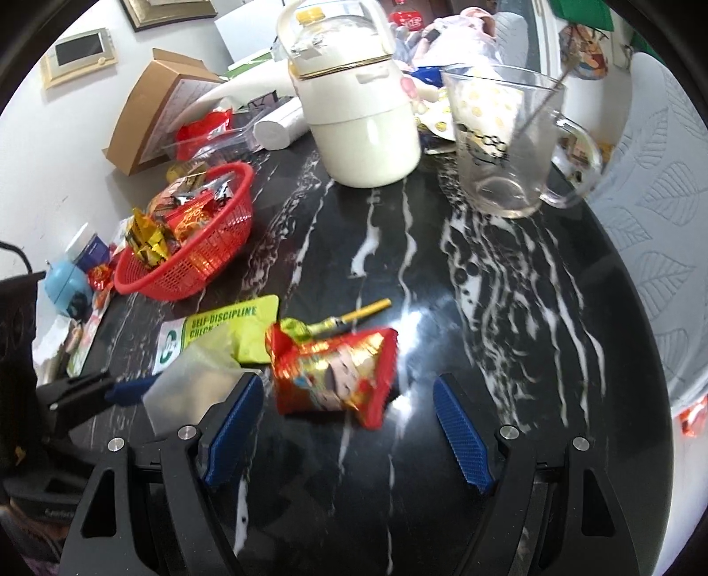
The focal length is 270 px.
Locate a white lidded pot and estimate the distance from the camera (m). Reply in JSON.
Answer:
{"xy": [363, 133], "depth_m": 0.186}

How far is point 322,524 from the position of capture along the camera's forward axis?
0.103m

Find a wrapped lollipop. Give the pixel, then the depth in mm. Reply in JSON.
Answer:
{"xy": [305, 330], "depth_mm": 152}

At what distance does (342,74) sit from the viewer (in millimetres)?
147

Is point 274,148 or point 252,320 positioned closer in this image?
point 252,320

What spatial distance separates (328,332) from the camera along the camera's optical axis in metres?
0.161

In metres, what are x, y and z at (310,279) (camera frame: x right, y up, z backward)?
(-0.028, 0.017, -0.197)

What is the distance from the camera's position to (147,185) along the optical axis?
0.504m

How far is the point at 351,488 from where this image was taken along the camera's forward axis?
0.367 ft

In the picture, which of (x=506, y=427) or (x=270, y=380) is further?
(x=270, y=380)

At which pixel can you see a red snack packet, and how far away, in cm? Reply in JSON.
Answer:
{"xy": [336, 377], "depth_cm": 11.1}

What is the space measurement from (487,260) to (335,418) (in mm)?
137

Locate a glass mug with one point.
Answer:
(505, 146)

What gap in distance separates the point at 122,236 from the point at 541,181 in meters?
0.611

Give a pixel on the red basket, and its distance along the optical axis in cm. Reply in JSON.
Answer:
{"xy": [186, 279], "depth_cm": 19.6}

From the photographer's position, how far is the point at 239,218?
210 millimetres

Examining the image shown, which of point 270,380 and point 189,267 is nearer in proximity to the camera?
point 270,380

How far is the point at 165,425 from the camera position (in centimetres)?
12.2

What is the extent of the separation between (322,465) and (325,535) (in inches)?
1.57

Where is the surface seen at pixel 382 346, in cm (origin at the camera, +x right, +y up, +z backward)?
(1.5, -1.8, -11.4)

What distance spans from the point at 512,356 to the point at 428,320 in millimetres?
53

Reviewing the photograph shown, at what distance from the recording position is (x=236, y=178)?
0.236 metres
